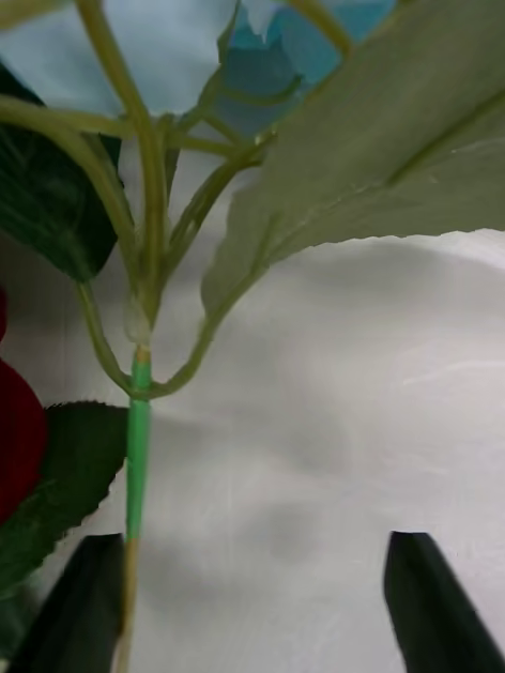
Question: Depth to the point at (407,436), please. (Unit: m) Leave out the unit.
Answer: 0.120

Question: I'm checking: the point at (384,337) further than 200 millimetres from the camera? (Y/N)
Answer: N

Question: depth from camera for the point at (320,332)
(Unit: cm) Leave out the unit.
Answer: 11.1

